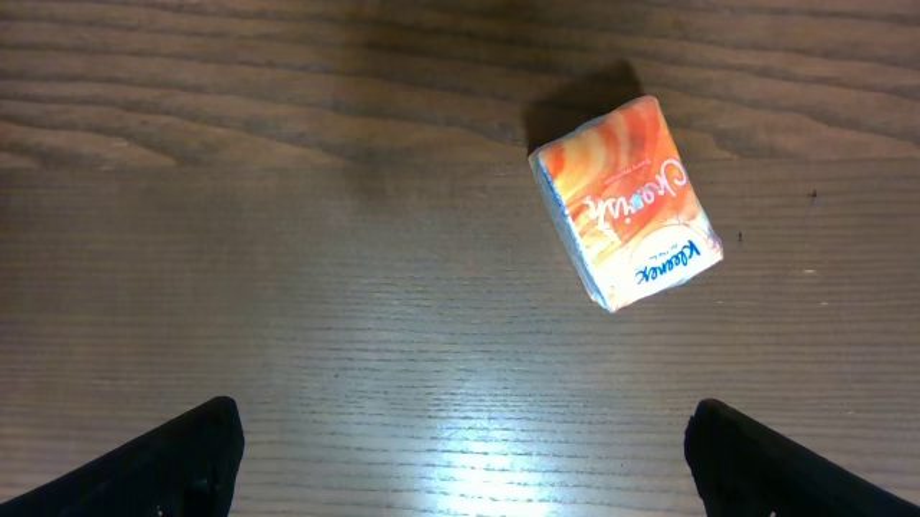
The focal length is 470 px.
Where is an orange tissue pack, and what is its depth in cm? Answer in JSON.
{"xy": [640, 239], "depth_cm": 18.2}
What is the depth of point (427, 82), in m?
0.202
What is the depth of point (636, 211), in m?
0.180
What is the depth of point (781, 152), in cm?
21.0
